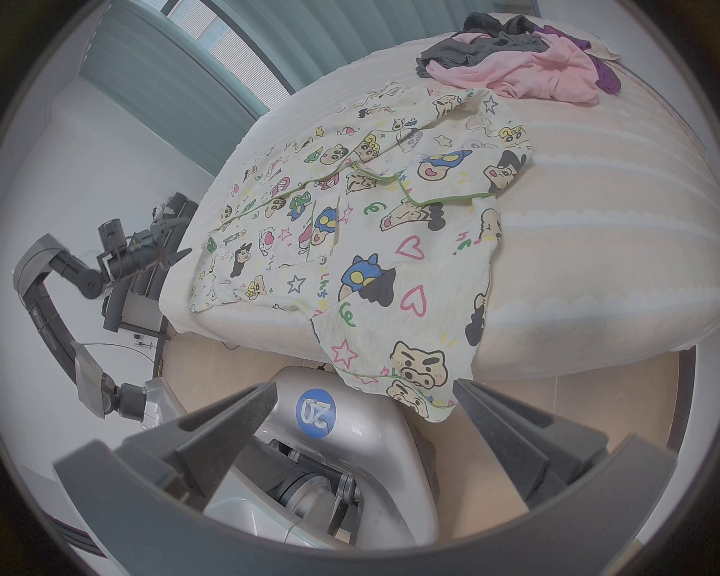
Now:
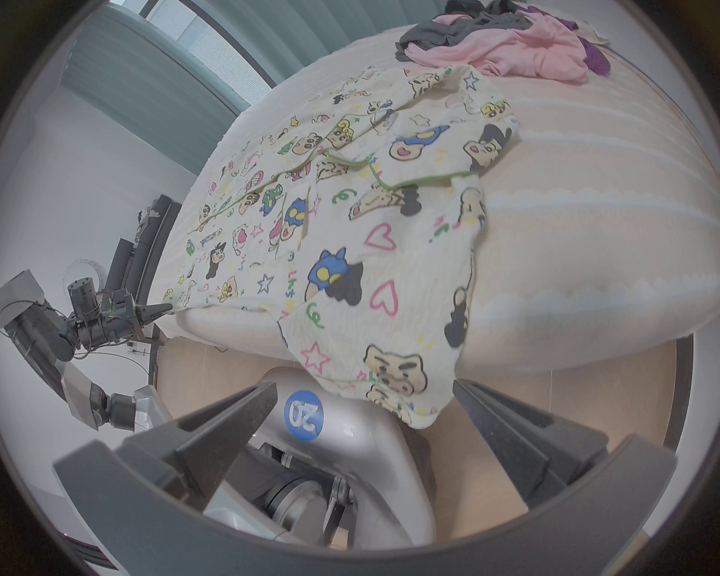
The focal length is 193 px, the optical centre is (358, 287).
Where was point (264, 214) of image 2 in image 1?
[293, 219]
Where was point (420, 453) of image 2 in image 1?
[426, 454]
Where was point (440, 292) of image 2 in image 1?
[462, 297]
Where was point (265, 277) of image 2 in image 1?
[296, 278]
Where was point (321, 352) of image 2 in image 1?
[350, 349]
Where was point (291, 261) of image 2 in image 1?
[323, 264]
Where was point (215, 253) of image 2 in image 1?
[241, 253]
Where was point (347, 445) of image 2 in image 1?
[356, 443]
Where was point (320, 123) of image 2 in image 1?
[346, 136]
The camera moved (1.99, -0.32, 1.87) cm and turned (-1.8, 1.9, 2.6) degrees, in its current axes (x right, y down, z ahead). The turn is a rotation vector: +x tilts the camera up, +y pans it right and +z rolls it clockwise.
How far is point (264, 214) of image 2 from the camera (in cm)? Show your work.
Match in image 1: (293, 219)
Lens distortion: too large to triangulate
Estimated depth ≈ 23.5 cm
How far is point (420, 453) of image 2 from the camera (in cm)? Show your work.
Match in image 1: (426, 454)
Lens distortion: too large to triangulate
Estimated depth ≈ 31.0 cm
